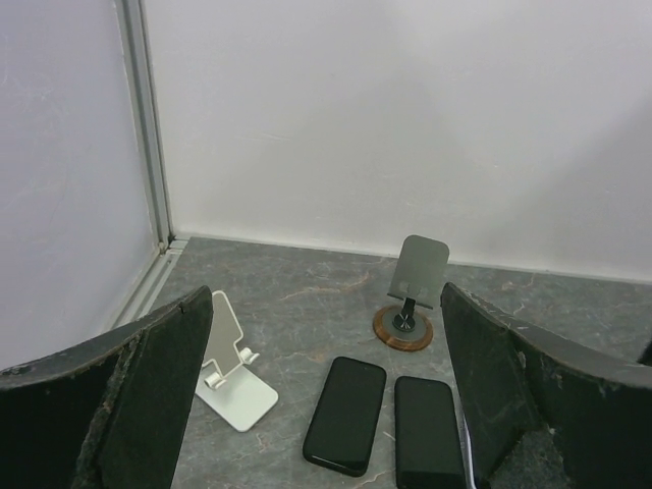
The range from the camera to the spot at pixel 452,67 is 62.4 cm.
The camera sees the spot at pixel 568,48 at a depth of 60.5 cm.
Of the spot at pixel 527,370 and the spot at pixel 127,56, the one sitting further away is the spot at pixel 127,56.
